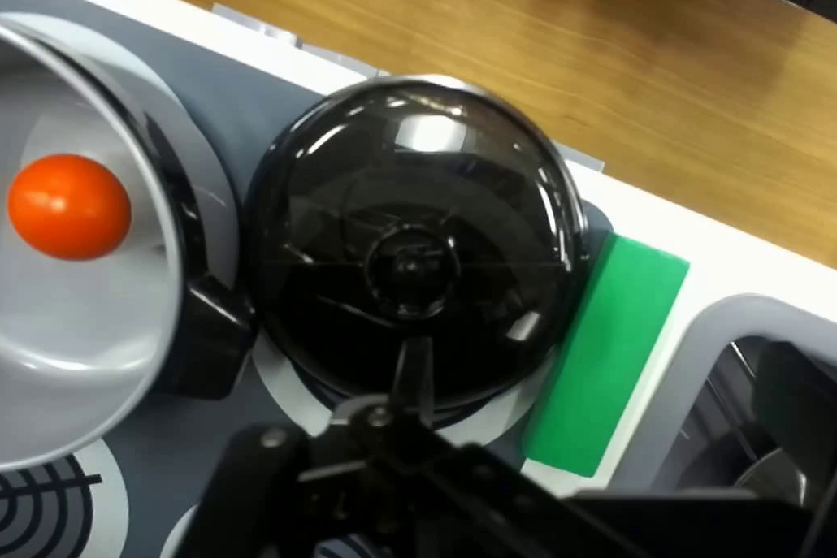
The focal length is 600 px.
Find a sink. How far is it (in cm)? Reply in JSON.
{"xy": [700, 352], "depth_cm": 22.9}
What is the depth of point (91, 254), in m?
0.163
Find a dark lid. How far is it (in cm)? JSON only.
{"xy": [415, 238], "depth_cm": 20.3}
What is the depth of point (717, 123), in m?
0.718
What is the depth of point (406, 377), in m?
0.134
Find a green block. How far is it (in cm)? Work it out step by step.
Position in the image: (607, 355)
Opposite edges: (559, 468), (650, 247)
Size in the image = sqrt((650 - 559)^2 + (468 - 247)^2) = 239 px
Actual size ≈ 8.8 cm
Distance from the camera = focal length * actual size / size in the image = 600 * 8.8 / 239 = 22.1 cm
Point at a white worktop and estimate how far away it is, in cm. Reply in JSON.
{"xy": [778, 275], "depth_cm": 22.4}
